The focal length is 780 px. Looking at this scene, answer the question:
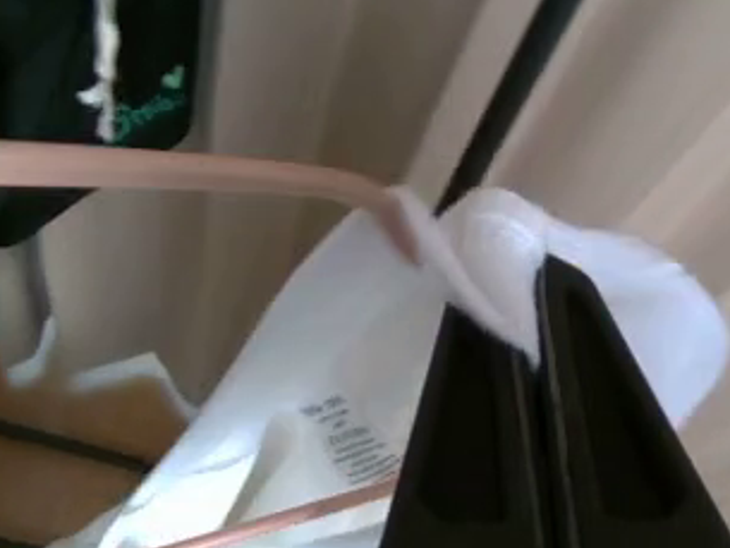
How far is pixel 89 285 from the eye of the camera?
105.8 centimetres

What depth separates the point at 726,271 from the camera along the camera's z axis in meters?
0.78

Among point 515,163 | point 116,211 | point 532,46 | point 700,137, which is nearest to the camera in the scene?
point 532,46

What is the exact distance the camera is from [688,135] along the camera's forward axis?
656 millimetres

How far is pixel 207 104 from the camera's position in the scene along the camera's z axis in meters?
0.75

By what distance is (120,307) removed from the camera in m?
1.14

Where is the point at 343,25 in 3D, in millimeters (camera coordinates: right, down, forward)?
(-17, -222, 718)

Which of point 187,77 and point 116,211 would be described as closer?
point 187,77

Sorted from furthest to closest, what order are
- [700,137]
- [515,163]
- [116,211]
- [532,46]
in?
[116,211] → [515,163] → [700,137] → [532,46]

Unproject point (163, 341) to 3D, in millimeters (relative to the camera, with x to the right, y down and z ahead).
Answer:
(-293, 101, 1200)

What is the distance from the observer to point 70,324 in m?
1.13

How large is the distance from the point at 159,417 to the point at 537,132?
0.80m

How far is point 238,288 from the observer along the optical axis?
1.02 metres

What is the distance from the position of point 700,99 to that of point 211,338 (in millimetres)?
707

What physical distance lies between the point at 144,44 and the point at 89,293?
0.49m

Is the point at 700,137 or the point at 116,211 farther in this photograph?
the point at 116,211

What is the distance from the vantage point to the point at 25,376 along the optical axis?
125.4 cm

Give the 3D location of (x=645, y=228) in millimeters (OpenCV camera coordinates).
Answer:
(284, -46, 770)

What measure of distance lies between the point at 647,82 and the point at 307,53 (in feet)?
1.00

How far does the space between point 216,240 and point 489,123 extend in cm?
52.2

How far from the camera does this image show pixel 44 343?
1.21 m

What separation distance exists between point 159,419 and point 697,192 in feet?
2.94
